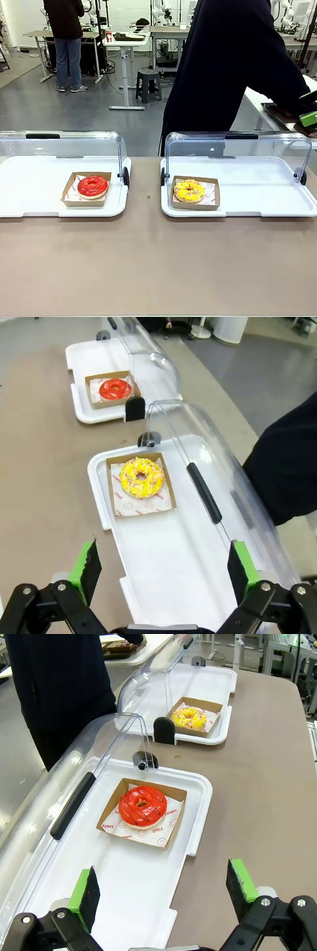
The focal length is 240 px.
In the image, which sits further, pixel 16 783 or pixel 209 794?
pixel 16 783

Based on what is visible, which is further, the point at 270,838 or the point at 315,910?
the point at 270,838

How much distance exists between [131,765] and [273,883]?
38.4 cm

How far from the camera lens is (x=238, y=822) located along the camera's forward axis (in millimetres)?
456

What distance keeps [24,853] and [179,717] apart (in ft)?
1.68

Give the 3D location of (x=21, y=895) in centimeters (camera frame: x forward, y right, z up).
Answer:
(21.9, -15.3, -11.5)

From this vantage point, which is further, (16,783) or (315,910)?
(16,783)

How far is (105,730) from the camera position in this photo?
14.93 inches

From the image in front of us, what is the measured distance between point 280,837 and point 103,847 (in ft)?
1.14

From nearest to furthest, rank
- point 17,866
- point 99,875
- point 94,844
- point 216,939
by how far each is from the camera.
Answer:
point 17,866, point 216,939, point 99,875, point 94,844

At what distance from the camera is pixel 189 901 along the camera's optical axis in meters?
0.37

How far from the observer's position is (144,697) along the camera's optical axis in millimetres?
551

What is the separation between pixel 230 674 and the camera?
2.576 ft

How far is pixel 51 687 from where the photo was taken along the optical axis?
57.8cm

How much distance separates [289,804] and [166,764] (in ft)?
0.98

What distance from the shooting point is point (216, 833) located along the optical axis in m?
0.45

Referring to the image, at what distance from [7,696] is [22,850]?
3946 mm

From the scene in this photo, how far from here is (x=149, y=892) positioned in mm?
378

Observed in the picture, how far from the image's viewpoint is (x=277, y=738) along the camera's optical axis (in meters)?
0.60

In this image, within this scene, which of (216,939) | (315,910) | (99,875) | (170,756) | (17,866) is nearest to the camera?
(315,910)

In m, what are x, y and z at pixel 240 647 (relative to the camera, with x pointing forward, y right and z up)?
(1.588, 0.653, 1.160)

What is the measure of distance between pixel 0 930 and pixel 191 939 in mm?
281

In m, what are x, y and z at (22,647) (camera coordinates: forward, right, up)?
(0.485, -0.364, 0.393)
